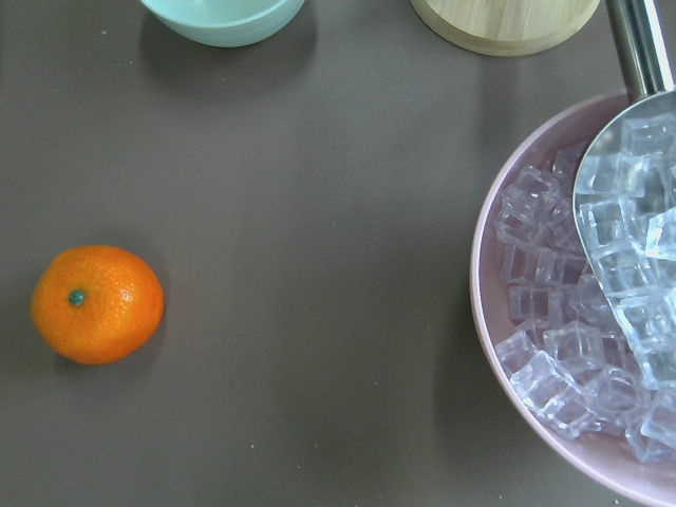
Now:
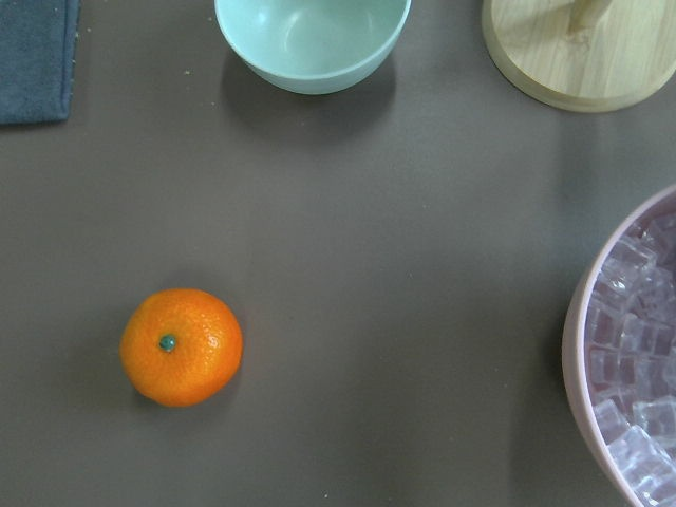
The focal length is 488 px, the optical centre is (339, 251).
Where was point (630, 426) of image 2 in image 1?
[536, 352]
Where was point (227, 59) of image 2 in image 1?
[144, 16]
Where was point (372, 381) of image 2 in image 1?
[297, 332]
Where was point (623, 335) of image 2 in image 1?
[538, 269]
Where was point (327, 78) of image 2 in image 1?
[236, 25]
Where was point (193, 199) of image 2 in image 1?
[113, 159]
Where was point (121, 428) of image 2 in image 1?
[45, 391]
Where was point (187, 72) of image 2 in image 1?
[105, 31]
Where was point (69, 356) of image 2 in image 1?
out of view
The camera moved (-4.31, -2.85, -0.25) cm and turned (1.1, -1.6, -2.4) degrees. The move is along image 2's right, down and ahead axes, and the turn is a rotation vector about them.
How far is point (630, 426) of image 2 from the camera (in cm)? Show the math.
Same point in image 1: (536, 352)
Lens distortion: small
With the camera's turn undone = (536, 352) rotated by (-1.1, 1.6, 2.4) degrees = (548, 372)
Disparity in x = 548 - 630 = -82 px
Pixels from centre = 548 - 339 = 209 px
Depth = (focal length × move right - pixels from centre × move ahead) / disparity = (488 × (-4.31) - 209 × (-0.25)) / (-82) = (-2103.28 - (-52.25)) / (-82) = -2051.03 / (-82) = 25.0 cm
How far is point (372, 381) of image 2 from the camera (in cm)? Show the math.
Same point in image 1: (297, 332)
Lens distortion: small
With the camera's turn undone = (297, 332) rotated by (-1.1, 1.6, 2.4) degrees = (307, 340)
Disparity in x = 307 - 372 = -65 px
Pixels from centre = 307 - 339 = -32 px
Depth = (focal length × move right - pixels from centre × move ahead) / disparity = (488 × (-4.31) - (-32) × (-0.25)) / (-65) = (-2103.28 - 8) / (-65) = -2111.28 / (-65) = 32.5 cm
